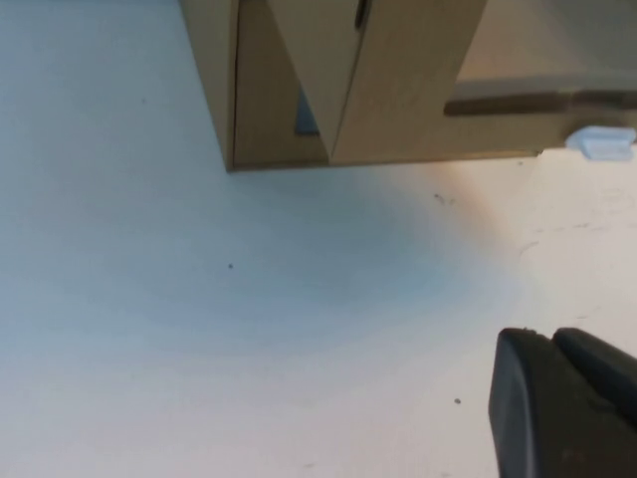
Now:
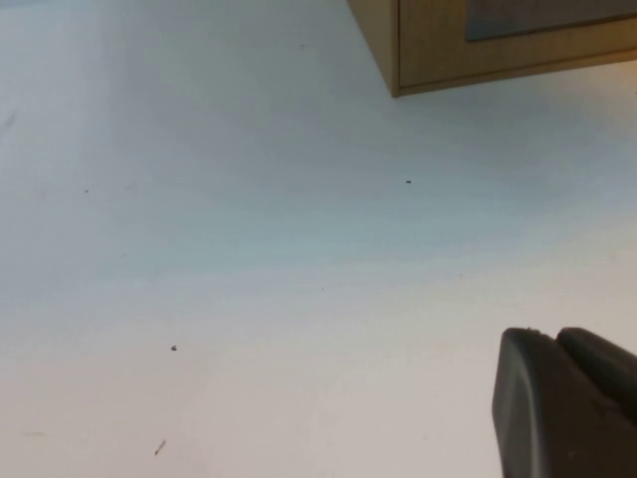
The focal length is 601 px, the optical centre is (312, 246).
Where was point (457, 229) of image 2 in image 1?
[266, 323]
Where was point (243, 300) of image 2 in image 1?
[44, 391]
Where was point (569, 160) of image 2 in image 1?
[372, 259]
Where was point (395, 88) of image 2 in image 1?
[230, 164]
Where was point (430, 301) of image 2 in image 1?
[231, 399]
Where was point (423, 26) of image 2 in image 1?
[258, 115]
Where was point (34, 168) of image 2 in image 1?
out of view
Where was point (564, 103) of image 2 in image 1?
[377, 199]
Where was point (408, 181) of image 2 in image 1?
[229, 267]
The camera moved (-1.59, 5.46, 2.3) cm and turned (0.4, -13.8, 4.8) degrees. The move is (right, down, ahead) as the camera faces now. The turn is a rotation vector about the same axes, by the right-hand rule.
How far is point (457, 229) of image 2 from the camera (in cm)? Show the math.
Same point in image 1: (266, 323)
Lens distortion: small
Corrected for the turn = (266, 323) rotated by (-0.4, 13.8, -4.8) degrees = (419, 326)
Shift in y = 326 - 229 = 97 px
Pixels from centre = 326 - 246 = 80 px
Depth = (focal length × move down - pixels from centre × move ahead) / shift = (601 × 5.46 - 80 × 2.3) / 97 = (3281.46 - 184) / 97 = 3097.46 / 97 = 31.9 cm
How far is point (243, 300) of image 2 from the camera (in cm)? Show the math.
Same point in image 1: (44, 391)
Lens distortion: small
Corrected for the turn = (44, 391) rotated by (-0.4, 13.8, -4.8) degrees = (215, 400)
Shift in y = 400 - 300 = 100 px
Pixels from centre = 400 - 246 = 154 px
Depth = (focal length × move down - pixels from centre × move ahead) / shift = (601 × 5.46 - 154 × 2.3) / 100 = (3281.46 - 354.2) / 100 = 2927.26 / 100 = 29.3 cm
